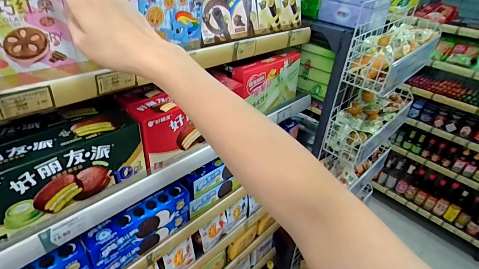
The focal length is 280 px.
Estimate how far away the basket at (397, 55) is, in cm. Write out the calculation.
Opposite edges: (347, 55), (432, 55)
True span ≈ 21.3 cm
Span in the image = 432 - 347 = 85 px
Depth = focal length · true span / span in the image = 280 · 21.3 / 85 = 70.2 cm
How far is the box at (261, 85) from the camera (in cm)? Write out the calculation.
Opposite edges: (231, 78), (300, 57)
True span ≈ 18.2 cm
Span in the image = √((300 - 231)² + (78 - 57)²) = 72 px
Depth = focal length · true span / span in the image = 280 · 18.2 / 72 = 70.8 cm
